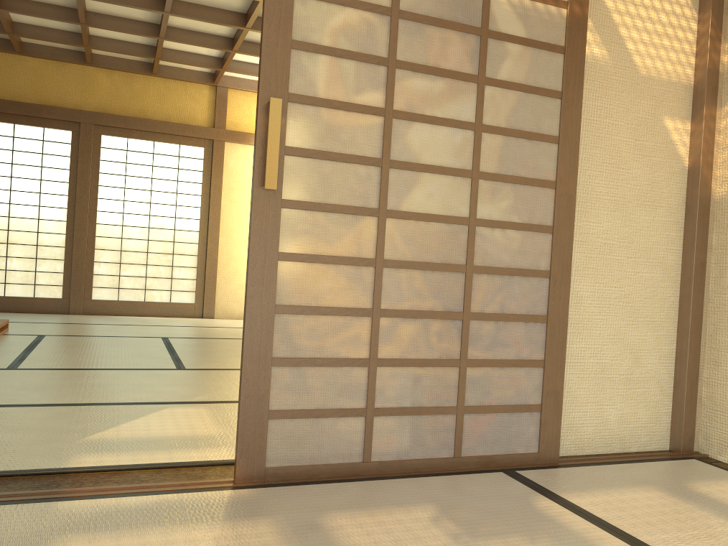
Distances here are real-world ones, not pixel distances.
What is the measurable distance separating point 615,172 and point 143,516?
2.30 meters

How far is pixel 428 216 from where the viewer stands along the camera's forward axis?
2362 mm

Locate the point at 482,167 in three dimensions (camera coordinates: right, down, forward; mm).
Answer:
(456, -407, 2446)

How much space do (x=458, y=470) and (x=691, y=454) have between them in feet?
4.01

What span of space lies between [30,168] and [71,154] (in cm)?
47

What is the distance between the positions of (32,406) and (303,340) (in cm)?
159

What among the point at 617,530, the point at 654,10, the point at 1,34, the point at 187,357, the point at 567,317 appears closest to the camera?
the point at 617,530

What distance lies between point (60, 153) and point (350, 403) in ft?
21.0

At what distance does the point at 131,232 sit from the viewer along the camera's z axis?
765cm

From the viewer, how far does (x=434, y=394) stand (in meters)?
2.40

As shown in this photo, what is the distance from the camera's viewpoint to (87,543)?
1623 millimetres

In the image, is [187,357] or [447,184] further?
[187,357]

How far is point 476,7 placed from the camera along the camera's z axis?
2415 mm

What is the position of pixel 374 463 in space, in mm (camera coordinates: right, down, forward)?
(38, 691, 2308)

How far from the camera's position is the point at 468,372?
8.04ft

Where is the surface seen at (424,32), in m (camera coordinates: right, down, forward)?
(0.22, -0.88, 2.34)

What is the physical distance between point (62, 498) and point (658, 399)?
248 cm

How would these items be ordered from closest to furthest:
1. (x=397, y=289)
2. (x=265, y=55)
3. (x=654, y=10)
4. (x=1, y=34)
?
1. (x=265, y=55)
2. (x=397, y=289)
3. (x=654, y=10)
4. (x=1, y=34)

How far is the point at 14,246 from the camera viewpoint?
7214 mm

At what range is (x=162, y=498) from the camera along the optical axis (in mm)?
1953

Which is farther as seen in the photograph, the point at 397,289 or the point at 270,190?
the point at 397,289

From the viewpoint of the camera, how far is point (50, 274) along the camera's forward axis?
24.1 ft

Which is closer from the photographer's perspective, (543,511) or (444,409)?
(543,511)
